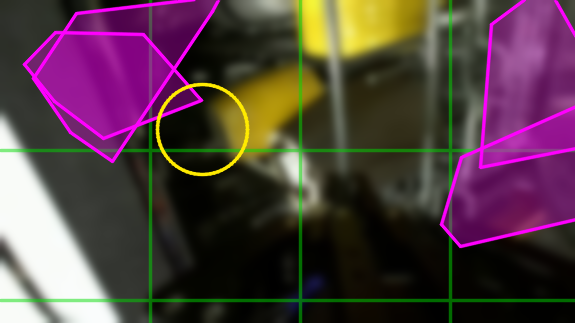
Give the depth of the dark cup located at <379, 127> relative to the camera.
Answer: 23.9cm
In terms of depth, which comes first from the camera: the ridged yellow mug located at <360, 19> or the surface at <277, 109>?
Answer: The ridged yellow mug located at <360, 19>
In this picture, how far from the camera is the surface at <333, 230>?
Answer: 11.4cm
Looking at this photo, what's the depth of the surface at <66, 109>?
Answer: 15.8cm
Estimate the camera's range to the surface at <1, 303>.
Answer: 21.3cm
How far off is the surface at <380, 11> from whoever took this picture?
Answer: 20.2cm
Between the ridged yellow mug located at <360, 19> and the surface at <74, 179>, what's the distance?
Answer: 18.1cm
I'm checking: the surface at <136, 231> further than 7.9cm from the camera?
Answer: Yes
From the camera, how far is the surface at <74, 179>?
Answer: 16.9cm
